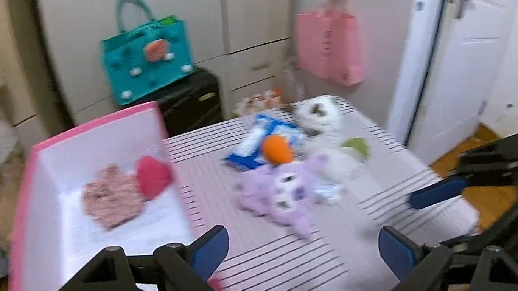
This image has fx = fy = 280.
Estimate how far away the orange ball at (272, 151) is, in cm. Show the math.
True size: about 4.2 cm
Opposite edges: (262, 157), (289, 143)
Apparent size = sqrt((289 - 262)^2 + (157 - 143)^2) = 30 px
Depth = focal length * true size / apparent size = 280 * 4.2 / 30 = 39.2 cm
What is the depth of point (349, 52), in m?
0.923
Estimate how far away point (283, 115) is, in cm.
51.9
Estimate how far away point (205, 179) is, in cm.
38.8
